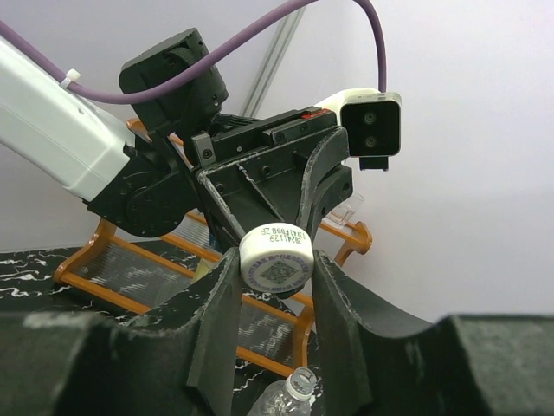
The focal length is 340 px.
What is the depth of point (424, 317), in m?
0.69
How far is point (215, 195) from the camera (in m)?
0.18
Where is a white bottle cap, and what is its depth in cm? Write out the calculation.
Pixel: (275, 251)
Edge pixels: (240, 260), (312, 255)
Size in the image = sqrt((312 - 240)^2 + (260 - 255)^2) = 72 px
Real size ≈ 2.8 cm
Depth = focal length * real size / size in the image = 340 * 2.8 / 72 = 13.2 cm
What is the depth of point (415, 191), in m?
0.69
